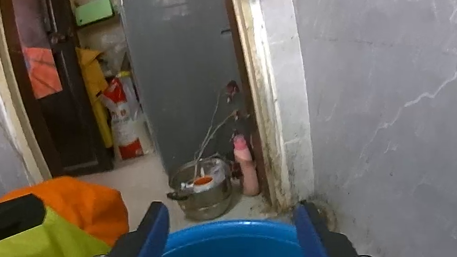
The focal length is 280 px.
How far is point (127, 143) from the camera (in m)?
1.579
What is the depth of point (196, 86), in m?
1.087
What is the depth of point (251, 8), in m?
0.687
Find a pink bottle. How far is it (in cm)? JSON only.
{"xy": [250, 183], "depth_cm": 102.5}
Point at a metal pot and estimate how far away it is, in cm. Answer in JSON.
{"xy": [207, 204], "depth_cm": 94.8}
